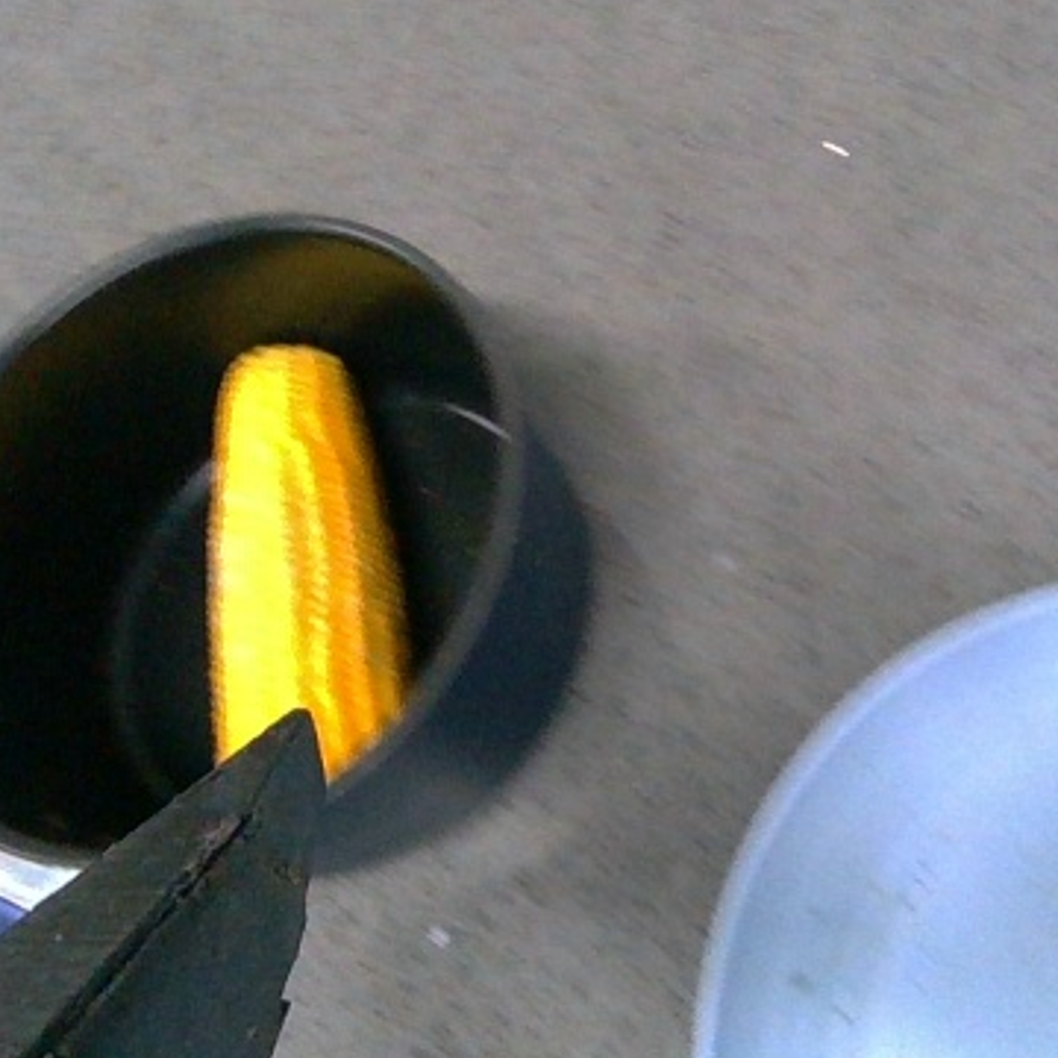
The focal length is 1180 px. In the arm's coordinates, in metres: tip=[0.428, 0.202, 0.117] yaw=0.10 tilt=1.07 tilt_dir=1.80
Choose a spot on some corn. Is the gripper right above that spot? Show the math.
Corn: pixel (304, 568)
Spot straight below the gripper: (907, 1009)
Offset right in the picture ≈ -0.145 m
Offset up in the picture ≈ 0.103 m
Picture right, in the arm's axes = (cos(yaw), sin(yaw)) = (cos(0.10), sin(0.10)) = (0.995, 0.100)
Picture up, in the arm's axes = (-sin(yaw), cos(yaw)) = (-0.100, 0.995)
Move = offset right × picture right + offset up × picture up = -0.145 × (0.995, 0.100) + 0.103 × (-0.100, 0.995) = (-0.155, 0.088) m
New position = tip + move = (0.428, 0.202) + (-0.155, 0.088) = (0.273, 0.290) m
Distance to move = √((-0.155)² + 0.088²) = 0.178 m
Lined up (within 0.02 m)? 0.178 ≥ 0.02, so no
